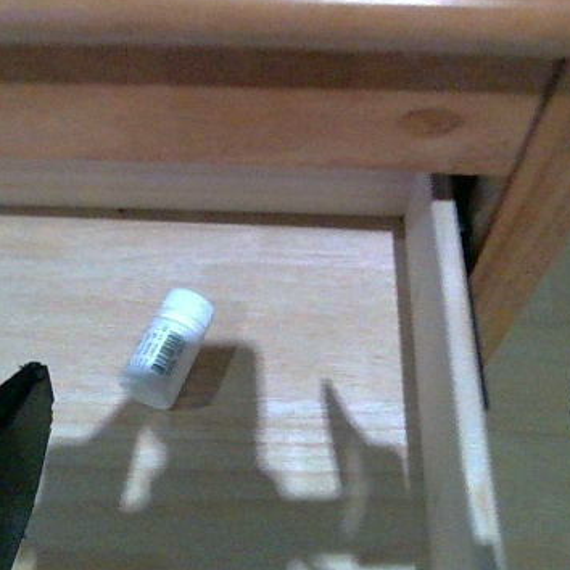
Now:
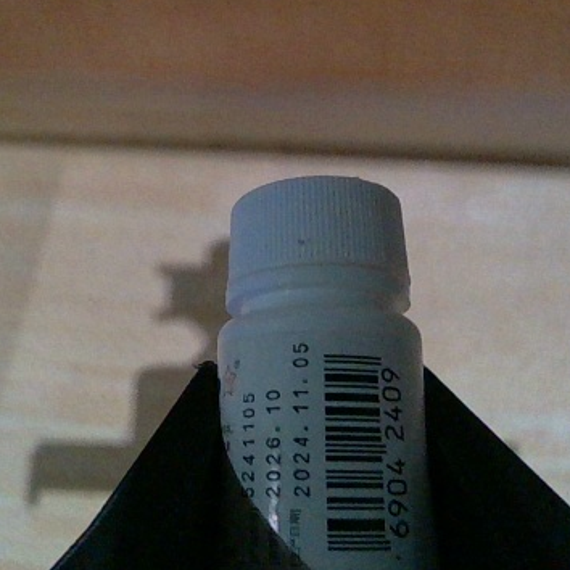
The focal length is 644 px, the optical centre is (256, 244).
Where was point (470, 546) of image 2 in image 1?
on the gripper
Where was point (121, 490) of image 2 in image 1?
on the gripper
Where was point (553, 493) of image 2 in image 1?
on the gripper
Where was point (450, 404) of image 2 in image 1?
on the gripper
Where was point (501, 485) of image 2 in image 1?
on the gripper
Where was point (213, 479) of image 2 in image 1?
on the gripper
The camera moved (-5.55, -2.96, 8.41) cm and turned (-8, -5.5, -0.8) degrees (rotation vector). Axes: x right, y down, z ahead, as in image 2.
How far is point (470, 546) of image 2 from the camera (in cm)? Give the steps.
Same point in image 1: it moves with the camera, so can't triangulate
Depth by eye ≈ 7.2 cm
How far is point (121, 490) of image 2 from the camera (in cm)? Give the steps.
Same point in image 1: it moves with the camera, so can't triangulate
Depth by eye ≈ 6.9 cm
